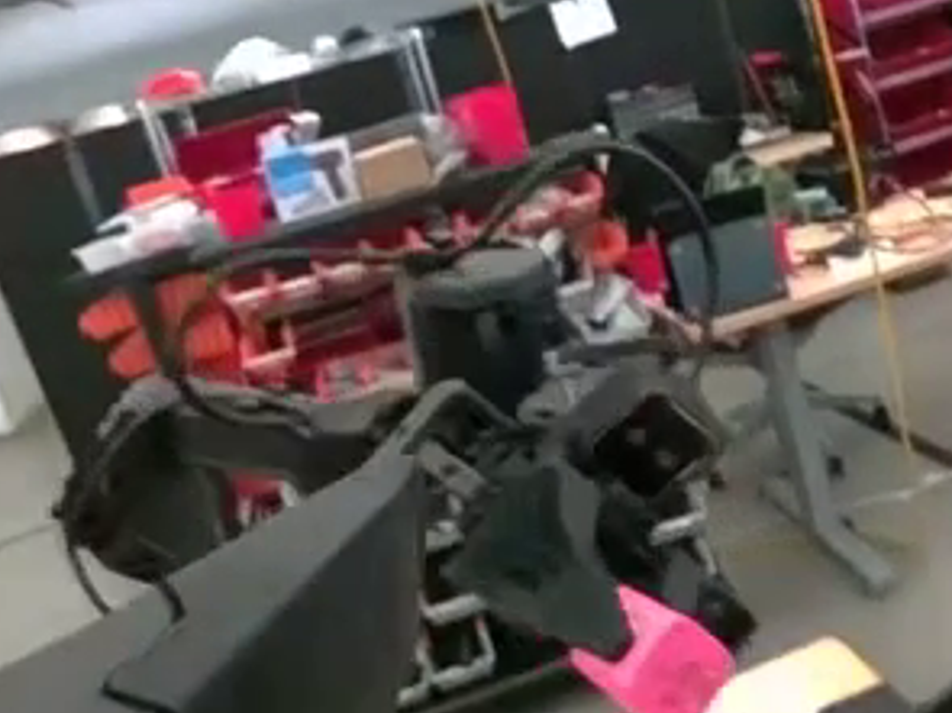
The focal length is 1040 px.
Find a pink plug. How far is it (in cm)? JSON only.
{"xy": [676, 666], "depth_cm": 34.8}
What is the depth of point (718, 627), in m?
0.443
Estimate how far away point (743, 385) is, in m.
3.759
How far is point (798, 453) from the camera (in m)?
2.769
